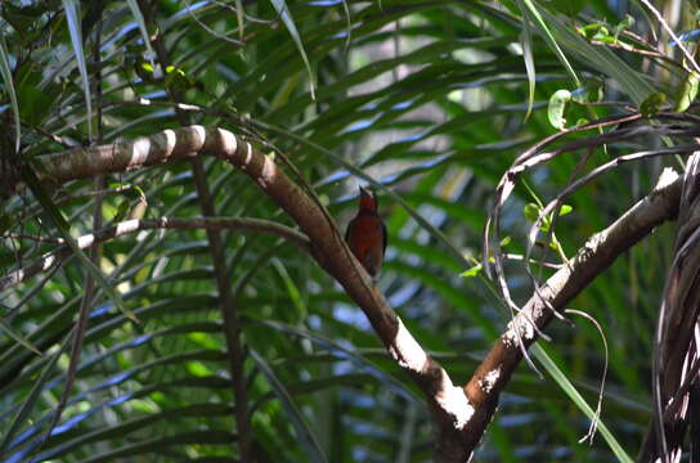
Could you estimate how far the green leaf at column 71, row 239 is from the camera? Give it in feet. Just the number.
6.2

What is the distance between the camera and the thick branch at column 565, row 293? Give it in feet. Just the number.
6.9

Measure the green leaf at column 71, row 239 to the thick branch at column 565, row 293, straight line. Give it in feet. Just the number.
2.2

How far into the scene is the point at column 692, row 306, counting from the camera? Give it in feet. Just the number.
6.4

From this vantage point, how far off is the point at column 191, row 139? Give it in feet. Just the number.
6.4

